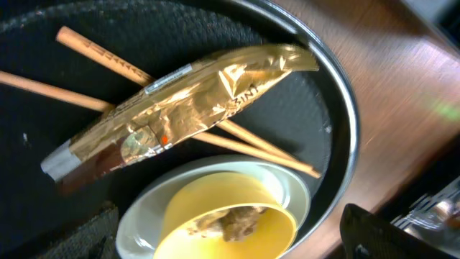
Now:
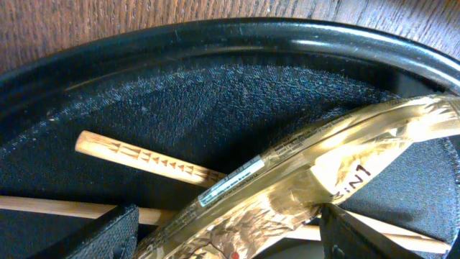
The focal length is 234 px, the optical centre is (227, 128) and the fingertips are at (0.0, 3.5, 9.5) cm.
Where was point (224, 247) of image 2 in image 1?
[157, 130]
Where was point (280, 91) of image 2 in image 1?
[208, 29]
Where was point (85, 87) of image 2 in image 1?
out of view
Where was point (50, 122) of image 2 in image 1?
[37, 15]
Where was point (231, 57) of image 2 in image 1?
out of view
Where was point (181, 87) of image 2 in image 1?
[140, 11]
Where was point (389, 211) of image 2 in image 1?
[280, 140]
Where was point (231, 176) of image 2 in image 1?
[169, 75]
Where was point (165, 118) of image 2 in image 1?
[126, 32]
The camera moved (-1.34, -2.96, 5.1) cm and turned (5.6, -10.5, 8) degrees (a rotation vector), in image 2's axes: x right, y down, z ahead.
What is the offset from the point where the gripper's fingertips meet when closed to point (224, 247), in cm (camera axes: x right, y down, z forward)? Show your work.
Same point in image 1: (157, 130)
Lens distortion: small
With the camera's turn undone = (157, 130) rotated by (-5.6, 10.5, -8) degrees = (204, 159)
Parallax in y = 159 - 247 = -88 px
Pixels from centre = 159 - 128 = 31 px
Depth = (focal length × move down - pixels from centre × move ahead) / parallax = (234 × (-2.96) - 31 × 5.1) / (-88) = (-692.64 - 158.1) / (-88) = -850.74 / (-88) = 9.7 cm
Right of the camera = (x - centre x) × depth / focal length = (224 - 227) × 9.7 / 234 = -0.1 cm
Down from the camera = (y - centre y) × depth / focal length = (247 - 128) × 9.7 / 234 = 4.9 cm
Offset = (right, down, depth) - fingertips = (-0.1, 4.9, 9.7) - (0.0, 3.5, 9.5) = (-0.1, 1.4, 0.2) cm
Would the fingertips close on that exact spot? maybe
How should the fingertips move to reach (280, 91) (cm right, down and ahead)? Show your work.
Same point in image 1: (208, 29)
Lens distortion: small
With the camera's turn undone = (208, 29) rotated by (-5.6, 10.5, -8) degrees = (239, 56)
Parallax in x = 239 - 280 = -41 px
Pixels from centre = 239 - 227 = 12 px
Depth = (focal length × move right - pixels from centre × move ahead) / parallax = (234 × (-1.34) - 12 × 5.1) / (-41) = (-313.56 - 61.2) / (-41) = -374.76 / (-41) = 9.1 cm
Right of the camera = (x - centre x) × depth / focal length = (280 - 227) × 9.1 / 234 = 2.1 cm
Down from the camera = (y - centre y) × depth / focal length = (91 - 128) × 9.1 / 234 = -1.4 cm
Offset = (right, down, depth) - fingertips = (2.1, -1.4, 9.1) - (0.0, 3.5, 9.5) = (2.1, -4.9, -0.4) cm
Would the fingertips close on that exact spot? no
